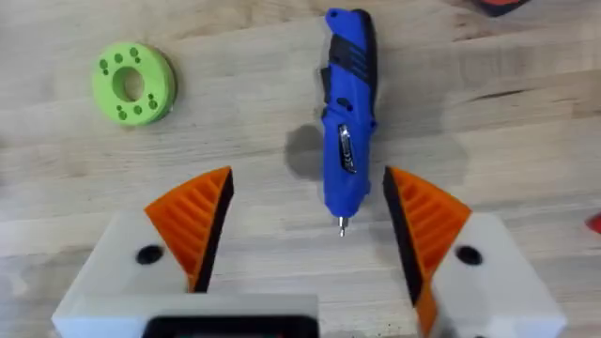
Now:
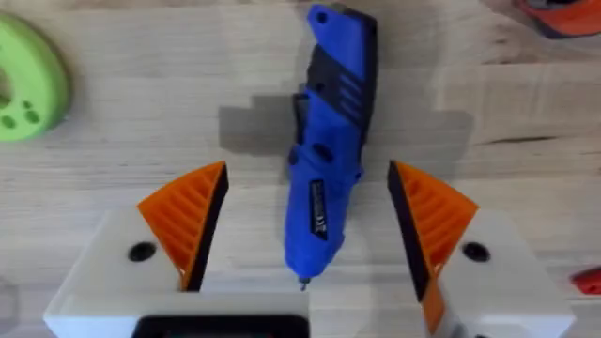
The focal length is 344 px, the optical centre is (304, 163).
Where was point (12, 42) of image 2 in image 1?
[149, 57]
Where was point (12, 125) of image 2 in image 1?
[140, 111]
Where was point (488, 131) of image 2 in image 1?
[470, 91]
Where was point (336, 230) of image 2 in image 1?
[361, 167]
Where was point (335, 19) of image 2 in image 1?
[342, 13]
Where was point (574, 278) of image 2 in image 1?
[589, 222]
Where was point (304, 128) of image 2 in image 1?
[330, 90]
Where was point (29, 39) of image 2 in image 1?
[158, 56]
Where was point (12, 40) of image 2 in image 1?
[149, 56]
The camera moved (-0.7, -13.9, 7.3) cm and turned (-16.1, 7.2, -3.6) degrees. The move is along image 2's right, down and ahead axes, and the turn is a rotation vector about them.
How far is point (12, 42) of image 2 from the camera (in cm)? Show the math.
Match in image 1: (149, 57)
Lens distortion: small
Corrected for the turn = (149, 57) rotated by (16.1, -7.2, 3.6) degrees = (76, -90)
Disparity in y = -90 - 42 = -132 px
Pixels from centre = -90 - 163 = -253 px
Depth = (focal length * move down - pixels from centre * move ahead) / disparity = (344 * (-13.9) - (-253) * 7.3) / (-132) = (-4781.6 - (-1846.9)) / (-132) = -2934.7 / (-132) = 22.2 cm
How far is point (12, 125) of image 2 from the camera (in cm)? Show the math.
Match in image 1: (140, 111)
Lens distortion: small
Corrected for the turn = (140, 111) rotated by (16.1, -7.2, 3.6) degrees = (71, -18)
Disparity in y = -18 - 125 = -143 px
Pixels from centre = -18 - 163 = -181 px
Depth = (focal length * move down - pixels from centre * move ahead) / disparity = (344 * (-13.9) - (-181) * 7.3) / (-143) = (-4781.6 - (-1321.3)) / (-143) = -3460.3 / (-143) = 24.2 cm
